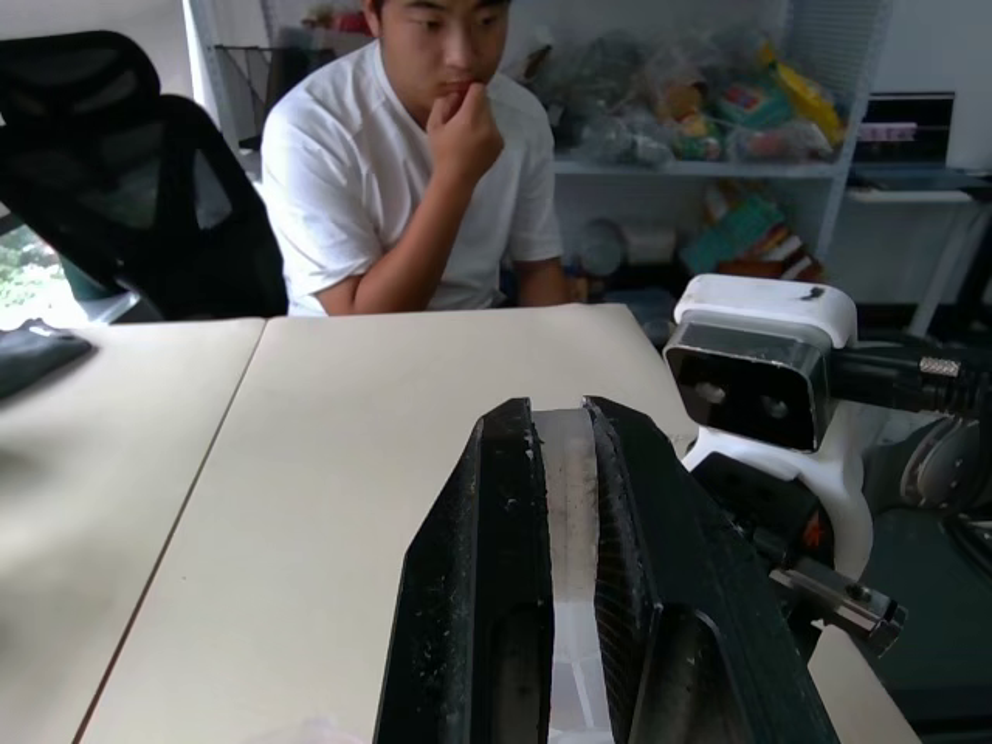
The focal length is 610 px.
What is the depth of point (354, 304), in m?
0.827
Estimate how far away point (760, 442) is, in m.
0.192
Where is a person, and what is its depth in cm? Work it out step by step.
Location: (409, 172)
Edges: (262, 162), (552, 148)
Size in pixels = sqrt((552 - 262)**2 + (162 - 148)**2) = 290 px
Real size ~ 43.2 cm
Depth = focal length * real size / size in pixels = 610 * 43.2 / 290 = 90.9 cm
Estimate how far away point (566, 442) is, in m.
0.088
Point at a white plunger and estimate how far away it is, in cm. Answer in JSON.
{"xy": [572, 495], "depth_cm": 8.4}
